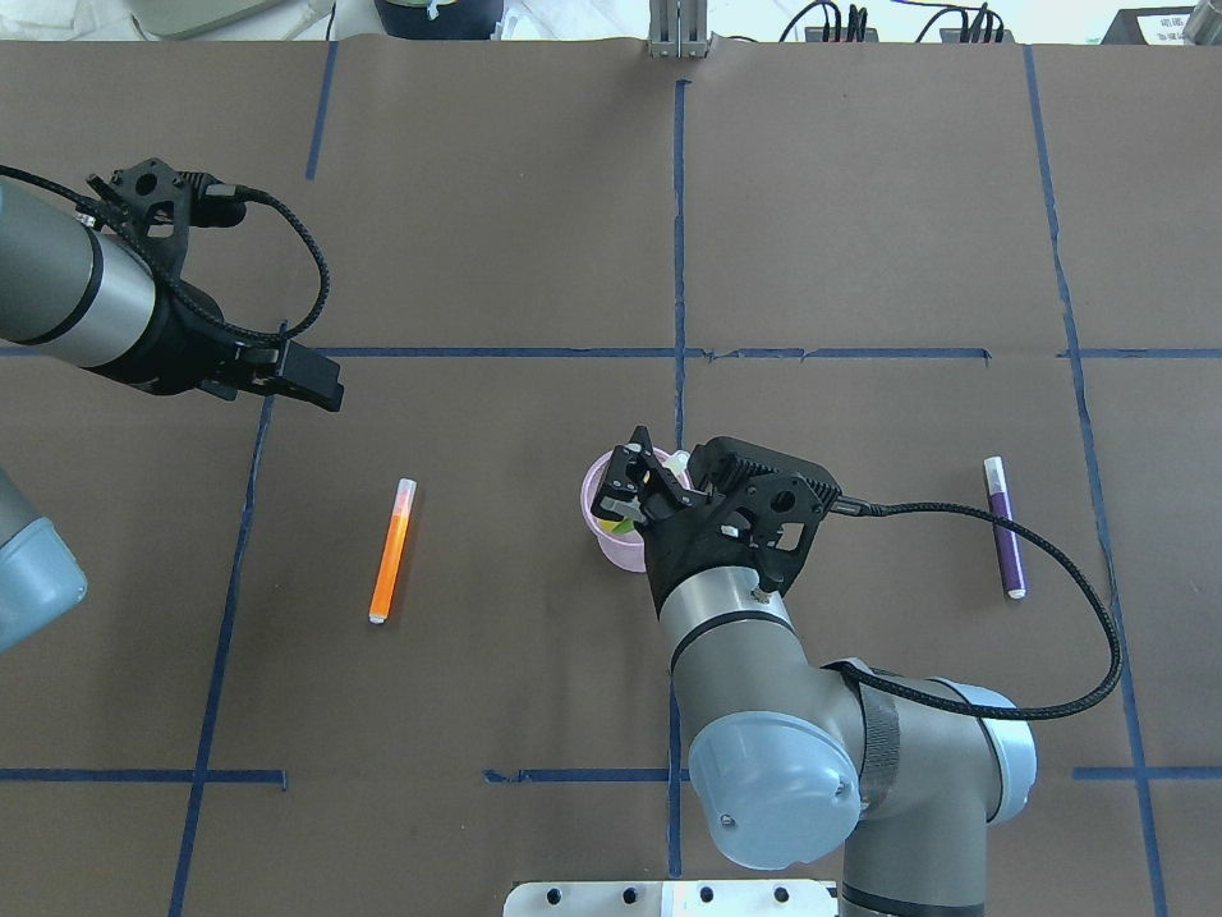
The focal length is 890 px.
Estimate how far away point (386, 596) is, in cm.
80.0
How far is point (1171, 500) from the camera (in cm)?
85.1
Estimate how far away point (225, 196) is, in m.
0.545
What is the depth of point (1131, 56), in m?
1.032
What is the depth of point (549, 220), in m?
0.950
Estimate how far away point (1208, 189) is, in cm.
97.7
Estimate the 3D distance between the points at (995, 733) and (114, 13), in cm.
137.9
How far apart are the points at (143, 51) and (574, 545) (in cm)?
78.5
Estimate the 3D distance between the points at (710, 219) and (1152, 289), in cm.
46.8
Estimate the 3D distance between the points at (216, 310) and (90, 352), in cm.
8.3
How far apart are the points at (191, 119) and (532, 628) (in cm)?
69.9
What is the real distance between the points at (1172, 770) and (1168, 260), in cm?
51.4
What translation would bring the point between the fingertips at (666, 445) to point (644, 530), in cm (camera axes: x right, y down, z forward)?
-1.0, 5.7, -10.9
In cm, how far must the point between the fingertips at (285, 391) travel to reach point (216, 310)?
13.3
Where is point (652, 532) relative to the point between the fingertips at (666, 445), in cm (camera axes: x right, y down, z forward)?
-0.5, 5.7, -12.0
